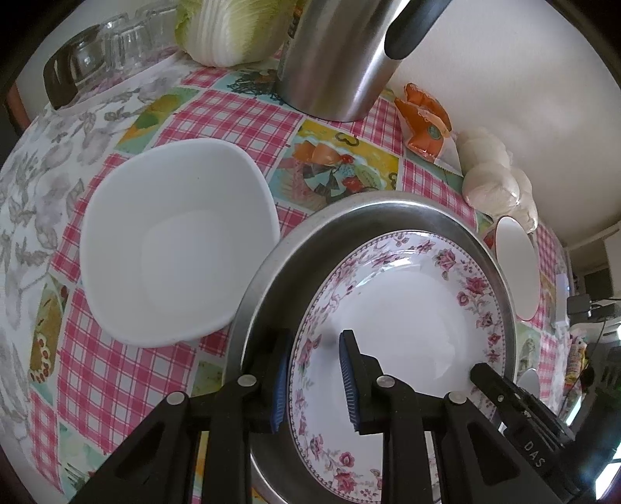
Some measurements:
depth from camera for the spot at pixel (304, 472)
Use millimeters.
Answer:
Estimated at 87 mm.
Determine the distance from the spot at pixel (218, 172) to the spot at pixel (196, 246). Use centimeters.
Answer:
Best guess: 5.8 cm.
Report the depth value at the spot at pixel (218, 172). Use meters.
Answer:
Its depth is about 0.123 m.
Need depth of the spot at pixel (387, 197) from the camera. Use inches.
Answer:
Depth: 5.3 in.
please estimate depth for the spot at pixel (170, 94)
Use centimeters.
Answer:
Approximately 17.9 cm.
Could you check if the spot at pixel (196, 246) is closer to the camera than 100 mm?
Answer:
no
